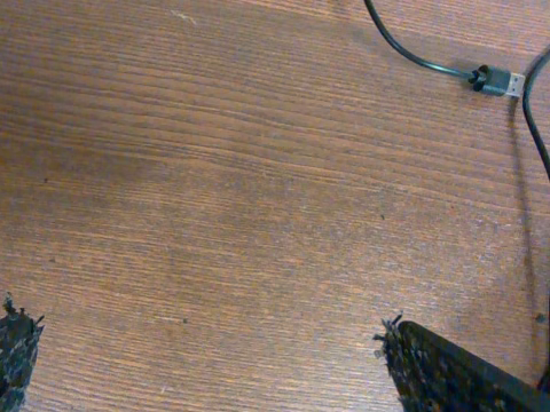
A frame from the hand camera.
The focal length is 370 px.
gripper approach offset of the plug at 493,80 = 6 inches
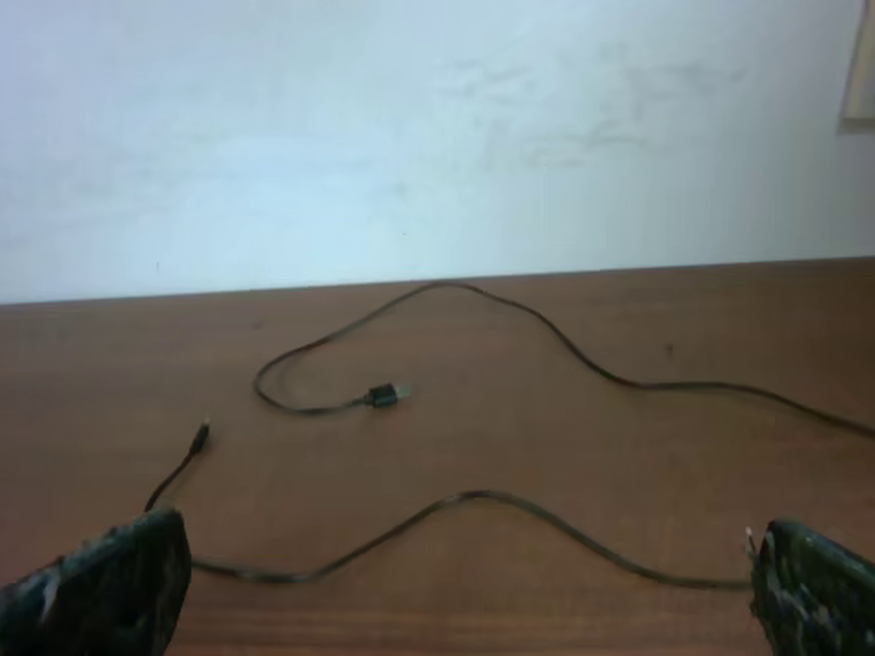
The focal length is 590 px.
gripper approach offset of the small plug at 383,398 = 12 inches
